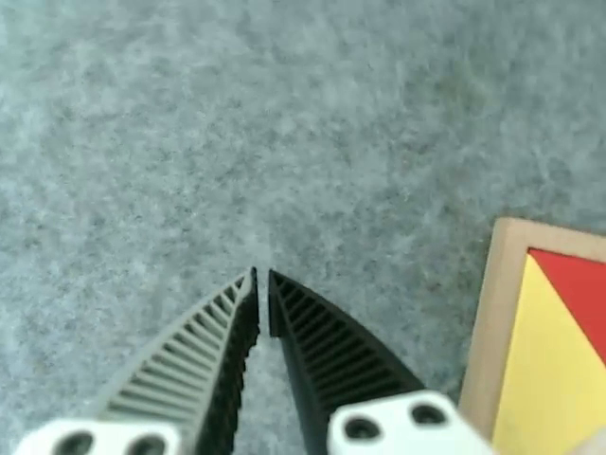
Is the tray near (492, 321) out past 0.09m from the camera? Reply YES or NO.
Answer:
YES
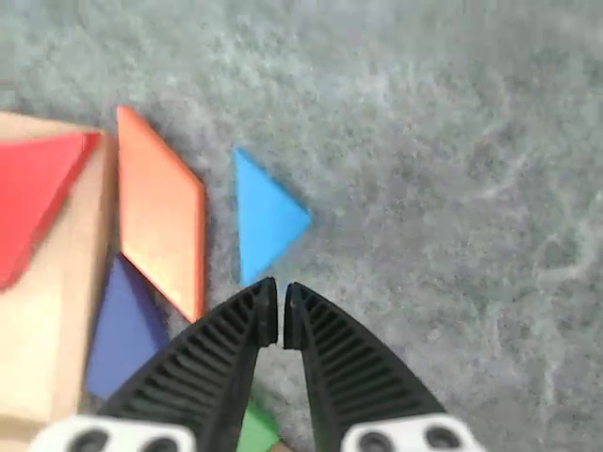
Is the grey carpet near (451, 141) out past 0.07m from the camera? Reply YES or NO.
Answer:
YES
